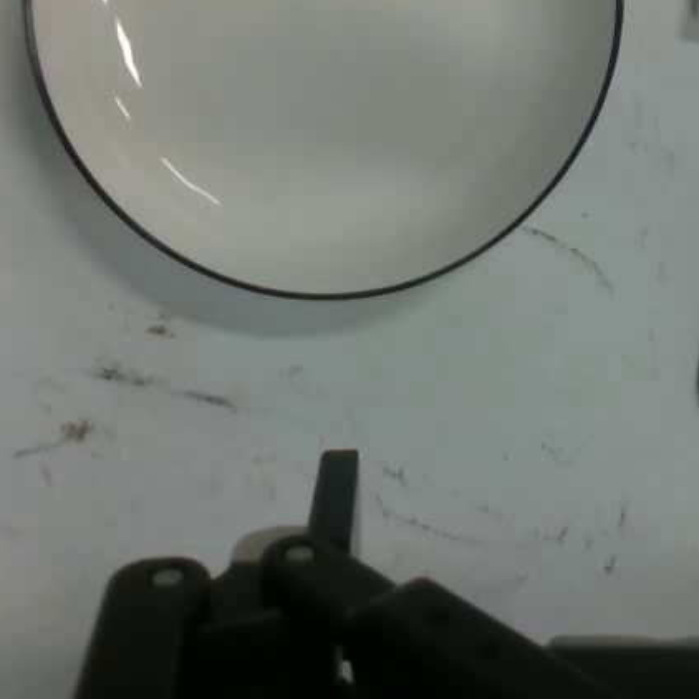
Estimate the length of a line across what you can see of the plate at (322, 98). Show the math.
Physical size ≈ 16.7 cm
Edge pixels: (45, 101), (602, 101)
Size in pixels = 602 - 45 = 557 px
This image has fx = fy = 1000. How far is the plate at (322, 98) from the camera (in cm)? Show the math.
Depth = focal length · physical size / size in pixels = 1000 · 16.7 / 557 = 30.0 cm
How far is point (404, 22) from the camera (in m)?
0.326
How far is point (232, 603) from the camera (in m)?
0.125
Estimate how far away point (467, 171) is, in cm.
32.7
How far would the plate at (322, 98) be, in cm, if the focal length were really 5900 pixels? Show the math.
Depth = focal length · physical size / size in pixels = 5900 · 16.7 / 557 = 176.9 cm
